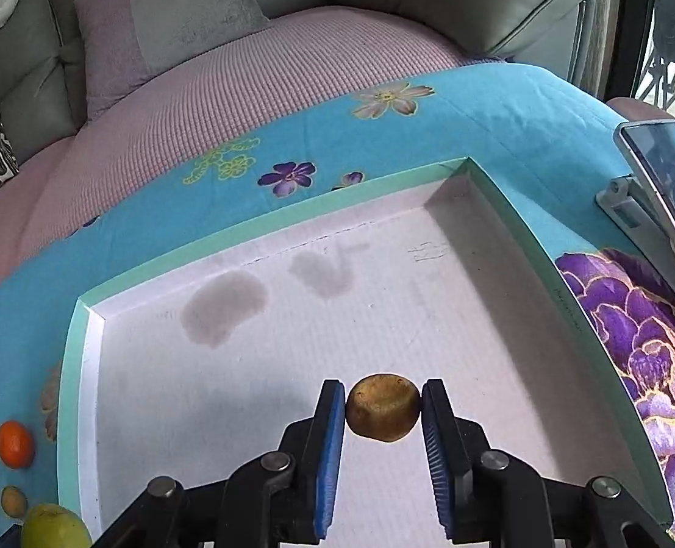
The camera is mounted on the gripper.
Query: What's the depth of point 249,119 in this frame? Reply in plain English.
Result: It's 15.7 inches away.
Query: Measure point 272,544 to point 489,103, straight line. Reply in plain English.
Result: Estimated: 14.1 inches.
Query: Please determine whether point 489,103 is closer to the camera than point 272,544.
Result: no
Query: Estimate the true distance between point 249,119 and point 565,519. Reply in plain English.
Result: It comes to 17.3 inches.
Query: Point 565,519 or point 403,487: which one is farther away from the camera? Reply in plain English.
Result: The more distant is point 403,487.
